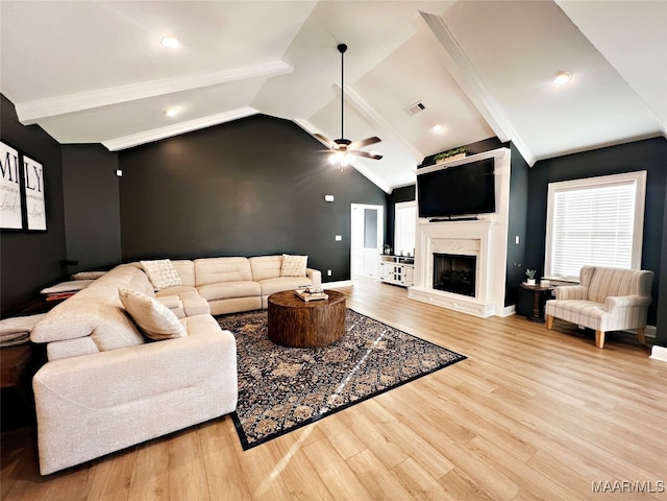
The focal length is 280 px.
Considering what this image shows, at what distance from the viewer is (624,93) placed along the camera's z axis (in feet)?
10.5

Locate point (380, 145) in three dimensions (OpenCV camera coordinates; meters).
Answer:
(1.00, -2.22, 5.89)

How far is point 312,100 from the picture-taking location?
4.95m

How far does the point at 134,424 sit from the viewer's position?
5.49 ft

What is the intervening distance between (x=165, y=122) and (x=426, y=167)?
176 inches

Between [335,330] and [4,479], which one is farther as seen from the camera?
[335,330]

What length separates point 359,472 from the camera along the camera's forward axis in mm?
1584

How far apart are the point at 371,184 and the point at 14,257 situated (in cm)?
645

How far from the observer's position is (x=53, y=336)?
5.17 feet

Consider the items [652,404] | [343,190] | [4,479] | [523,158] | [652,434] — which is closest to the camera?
[4,479]

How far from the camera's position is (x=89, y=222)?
409 cm

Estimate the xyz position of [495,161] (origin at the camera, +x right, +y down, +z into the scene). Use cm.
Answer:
(261, -143, 448)

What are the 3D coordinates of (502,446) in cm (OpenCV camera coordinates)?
(108, 125, 178)

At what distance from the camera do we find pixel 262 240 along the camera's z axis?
582cm

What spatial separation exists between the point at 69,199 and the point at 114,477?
12.7ft

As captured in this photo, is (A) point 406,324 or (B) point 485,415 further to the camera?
(A) point 406,324

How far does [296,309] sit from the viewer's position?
10.2ft

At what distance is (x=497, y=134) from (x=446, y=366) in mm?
3566

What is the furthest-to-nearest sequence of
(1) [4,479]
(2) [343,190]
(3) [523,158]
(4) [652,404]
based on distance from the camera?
(2) [343,190], (3) [523,158], (4) [652,404], (1) [4,479]

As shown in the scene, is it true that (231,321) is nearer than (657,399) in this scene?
No

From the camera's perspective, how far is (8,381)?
1482 mm

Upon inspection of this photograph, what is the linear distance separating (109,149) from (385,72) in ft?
14.2

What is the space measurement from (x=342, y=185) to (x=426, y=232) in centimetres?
239
